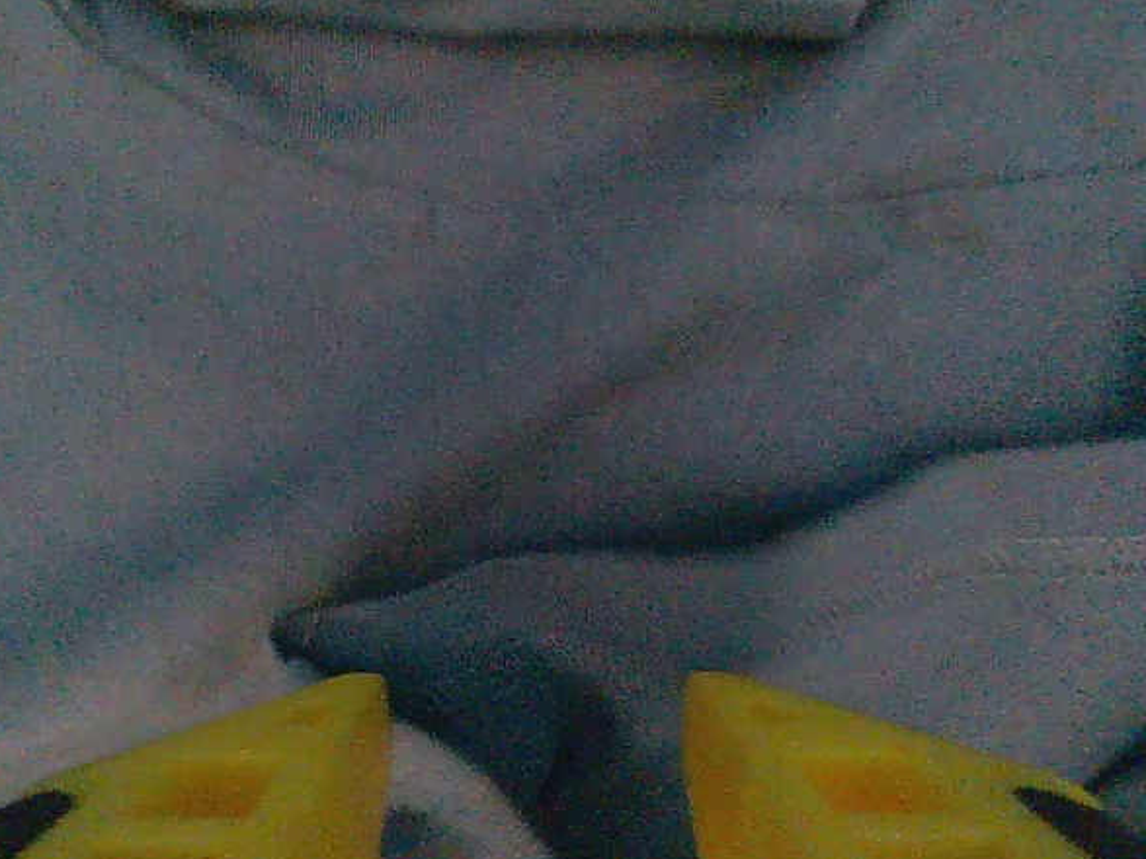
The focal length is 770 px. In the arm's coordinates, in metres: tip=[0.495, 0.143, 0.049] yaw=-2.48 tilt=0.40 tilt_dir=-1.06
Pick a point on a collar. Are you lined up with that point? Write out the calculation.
Collar: at (485, 30)
Spot straight below the gripper: (524, 639)
Gap right in the picture ~ -0.005 m
Gap up in the picture ~ 0.093 m
Picture right, in the arm's axes = (cos(yaw), sin(yaw)) = (cos(-2.48), sin(-2.48)) = (-0.789, -0.614)
Picture up, in the arm's axes = (-sin(yaw), cos(yaw)) = (0.614, -0.789)
Move = gap right * picture right + gap up * picture up = -0.005 * (-0.789, -0.614) + 0.093 * (0.614, -0.789) = (0.061, -0.070) m
Goal = tip + move = (0.495, 0.143) + (0.061, -0.070) = (0.556, 0.073) m
Distance to move = sqrt(0.061**2 + (-0.070)**2) = 0.093 m
Lined up (within 0.02 m)? 0.093 >= 0.02, so no
